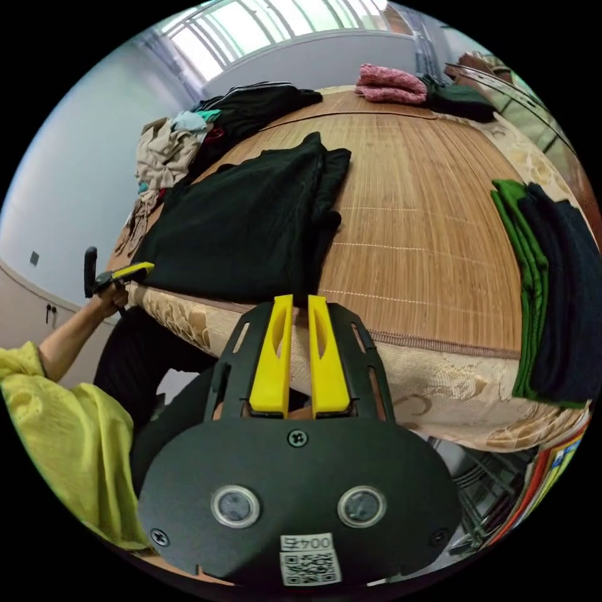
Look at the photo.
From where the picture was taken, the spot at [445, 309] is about 0.152 metres away.
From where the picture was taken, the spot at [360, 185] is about 0.245 metres away.
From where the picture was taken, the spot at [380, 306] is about 0.177 metres away.
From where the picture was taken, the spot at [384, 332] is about 0.168 metres away.
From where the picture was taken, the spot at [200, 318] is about 0.263 metres away.
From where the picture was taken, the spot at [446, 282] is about 0.159 metres away.
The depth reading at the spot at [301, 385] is 0.196 metres.
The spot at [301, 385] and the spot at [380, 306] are 0.129 metres apart.
